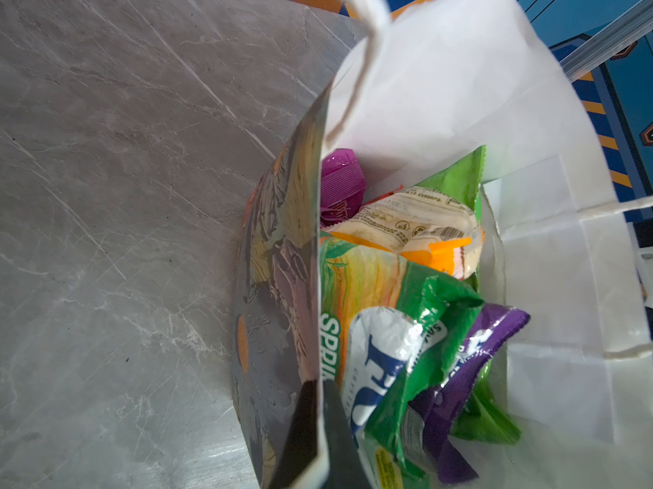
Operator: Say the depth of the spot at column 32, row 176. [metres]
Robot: 0.28 m
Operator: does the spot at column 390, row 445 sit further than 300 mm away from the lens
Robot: no
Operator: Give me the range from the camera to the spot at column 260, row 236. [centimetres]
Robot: 15 cm
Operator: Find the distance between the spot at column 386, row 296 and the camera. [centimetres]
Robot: 11 cm
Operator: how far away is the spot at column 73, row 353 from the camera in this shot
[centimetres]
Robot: 26 cm
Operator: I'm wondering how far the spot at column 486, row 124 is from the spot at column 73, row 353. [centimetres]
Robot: 39 cm
